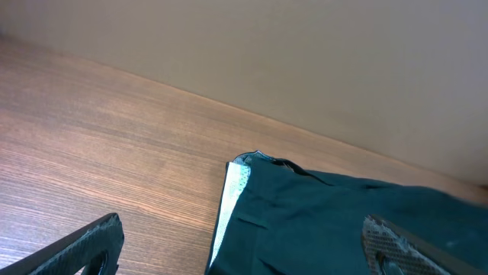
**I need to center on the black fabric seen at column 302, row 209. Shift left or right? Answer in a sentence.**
For alignment with the black fabric seen at column 302, row 209, the direction of travel is right.

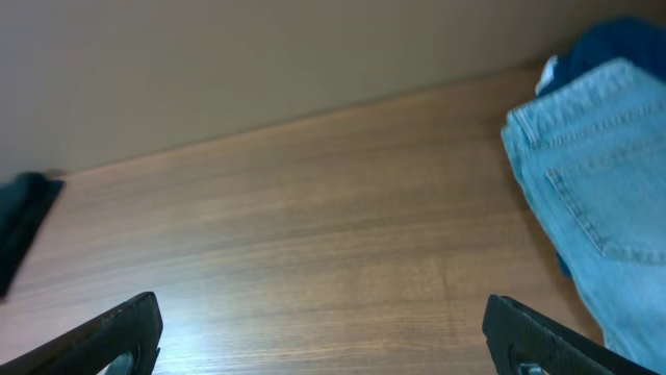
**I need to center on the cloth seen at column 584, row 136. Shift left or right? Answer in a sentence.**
For alignment with the cloth seen at column 584, row 136, the direction of travel is right.

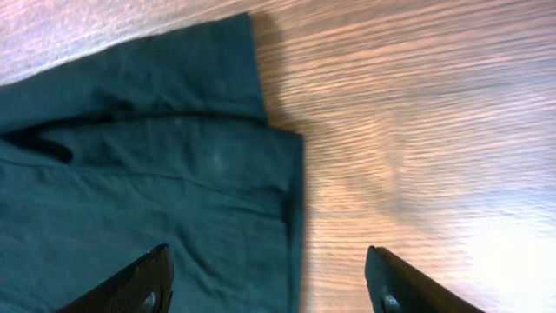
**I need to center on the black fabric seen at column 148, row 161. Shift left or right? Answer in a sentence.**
For alignment with the black fabric seen at column 148, row 161, the direction of travel is left.

